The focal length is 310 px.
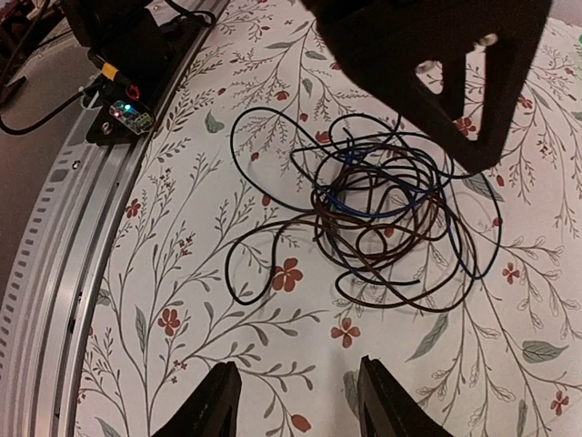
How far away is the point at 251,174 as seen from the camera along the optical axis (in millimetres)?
207

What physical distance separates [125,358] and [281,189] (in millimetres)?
150

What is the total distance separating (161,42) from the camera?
257 mm

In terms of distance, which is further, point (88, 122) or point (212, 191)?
point (88, 122)

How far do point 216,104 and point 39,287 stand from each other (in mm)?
221

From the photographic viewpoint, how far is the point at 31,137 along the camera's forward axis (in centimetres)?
29.9

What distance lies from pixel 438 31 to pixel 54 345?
0.931 feet

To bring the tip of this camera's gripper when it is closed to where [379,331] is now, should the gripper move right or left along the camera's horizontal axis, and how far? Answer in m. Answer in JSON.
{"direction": "right", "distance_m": 0.044}

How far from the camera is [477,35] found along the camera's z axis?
0.198 feet

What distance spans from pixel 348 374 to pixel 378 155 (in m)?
0.135

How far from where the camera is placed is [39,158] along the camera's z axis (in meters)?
0.271

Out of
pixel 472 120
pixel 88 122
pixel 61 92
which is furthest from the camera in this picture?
pixel 61 92

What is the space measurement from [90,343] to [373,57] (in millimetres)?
229

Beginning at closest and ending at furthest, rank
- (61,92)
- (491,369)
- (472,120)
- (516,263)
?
(491,369) < (516,263) < (472,120) < (61,92)

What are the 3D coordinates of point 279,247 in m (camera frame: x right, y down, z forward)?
(-0.007, 0.018, 0.180)

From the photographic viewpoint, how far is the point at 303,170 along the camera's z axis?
200 millimetres

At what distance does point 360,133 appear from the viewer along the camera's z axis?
0.207 meters

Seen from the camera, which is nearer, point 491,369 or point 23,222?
point 491,369

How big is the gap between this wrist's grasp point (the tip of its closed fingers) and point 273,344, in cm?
6.6

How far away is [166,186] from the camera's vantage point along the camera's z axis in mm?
216

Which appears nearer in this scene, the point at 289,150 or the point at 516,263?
the point at 516,263

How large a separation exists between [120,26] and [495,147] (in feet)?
0.974

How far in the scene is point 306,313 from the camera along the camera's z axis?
16.1 centimetres

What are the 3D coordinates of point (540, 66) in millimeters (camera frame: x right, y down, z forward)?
(245, -147, 212)

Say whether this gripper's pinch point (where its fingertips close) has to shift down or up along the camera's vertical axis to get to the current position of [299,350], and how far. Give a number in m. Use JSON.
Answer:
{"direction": "down", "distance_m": 0.019}

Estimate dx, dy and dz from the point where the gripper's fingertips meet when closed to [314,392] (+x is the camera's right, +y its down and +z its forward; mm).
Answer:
(10, 39, 49)

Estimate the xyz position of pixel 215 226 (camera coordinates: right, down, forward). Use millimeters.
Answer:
(-49, 6, 194)
